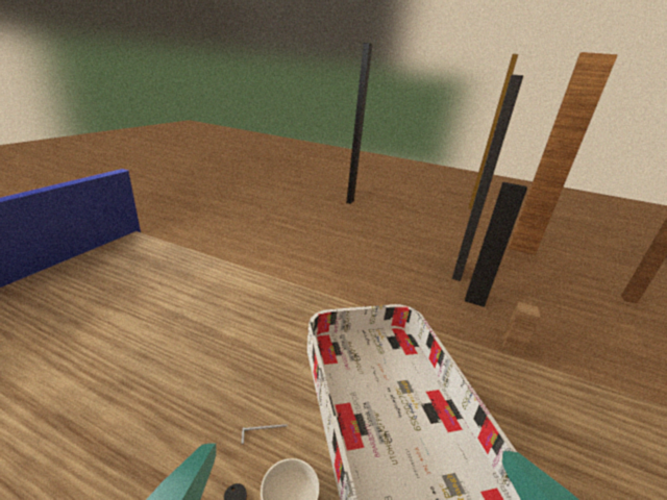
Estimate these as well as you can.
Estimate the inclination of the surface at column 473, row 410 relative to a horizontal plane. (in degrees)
approximately 90°
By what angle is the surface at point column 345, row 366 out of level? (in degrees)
approximately 0°
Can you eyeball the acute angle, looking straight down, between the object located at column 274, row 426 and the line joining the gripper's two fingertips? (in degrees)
approximately 9°
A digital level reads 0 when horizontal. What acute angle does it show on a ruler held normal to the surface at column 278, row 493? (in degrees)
approximately 90°
